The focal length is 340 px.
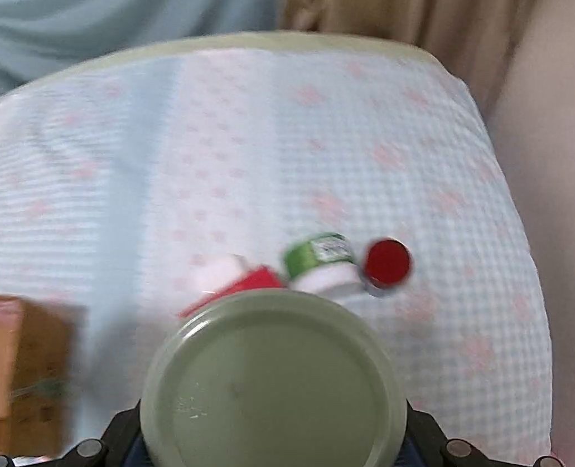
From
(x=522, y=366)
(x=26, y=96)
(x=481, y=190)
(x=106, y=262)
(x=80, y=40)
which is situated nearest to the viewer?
(x=522, y=366)

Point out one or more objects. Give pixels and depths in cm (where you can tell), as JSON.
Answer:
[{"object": "red-topped can", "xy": [388, 264], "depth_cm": 33.0}, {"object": "pale green lidded jar", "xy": [273, 412], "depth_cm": 8.5}, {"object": "green-labelled tub", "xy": [318, 258], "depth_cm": 30.6}, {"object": "small white case", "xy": [217, 270], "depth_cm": 36.4}, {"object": "red carton", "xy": [247, 284]}]

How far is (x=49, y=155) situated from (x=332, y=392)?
0.60 metres

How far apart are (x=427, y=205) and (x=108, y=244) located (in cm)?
40.0

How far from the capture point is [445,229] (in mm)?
385

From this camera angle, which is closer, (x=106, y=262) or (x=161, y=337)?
(x=161, y=337)

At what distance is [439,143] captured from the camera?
45.6 cm

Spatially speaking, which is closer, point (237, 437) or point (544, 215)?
point (237, 437)

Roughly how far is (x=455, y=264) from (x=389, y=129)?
0.708 feet

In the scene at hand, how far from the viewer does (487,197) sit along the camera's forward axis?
414 mm

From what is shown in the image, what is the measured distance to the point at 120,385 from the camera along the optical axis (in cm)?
30.5

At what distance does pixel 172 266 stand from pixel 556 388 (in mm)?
629

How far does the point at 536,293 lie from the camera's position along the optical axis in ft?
1.13

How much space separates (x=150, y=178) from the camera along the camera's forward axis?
432 mm

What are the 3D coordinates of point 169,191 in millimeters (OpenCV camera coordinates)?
(-149, -56, 418)

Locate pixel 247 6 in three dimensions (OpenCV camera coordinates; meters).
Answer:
(-0.095, -0.612, 0.760)

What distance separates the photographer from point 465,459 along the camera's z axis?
0.06 meters

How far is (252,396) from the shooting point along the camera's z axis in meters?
0.09
